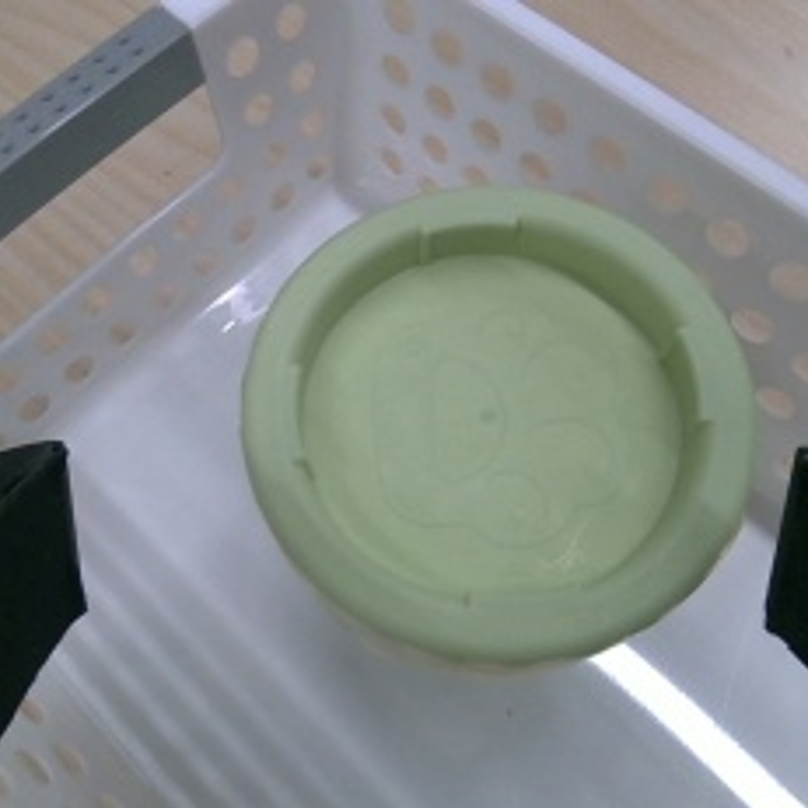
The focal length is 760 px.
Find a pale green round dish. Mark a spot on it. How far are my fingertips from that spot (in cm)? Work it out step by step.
Where the fingertips would meet: at (408, 478), depth ≈ 11.2 cm
Pale green round dish: at (494, 393), depth ≈ 12.7 cm
Ahead = object depth - fingertip depth = 12.7 - 11.2 = 1.5 cm
Right of the fingertips ≈ 1.6 cm
Down from the fingertips ≈ -1.3 cm
Total distance = √(ahead² + right² + down²) = √(1.5² + 1.6² + (-1.3)²) = 2.5 cm
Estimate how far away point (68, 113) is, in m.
0.14
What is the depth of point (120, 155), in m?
0.23
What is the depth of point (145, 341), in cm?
20.0
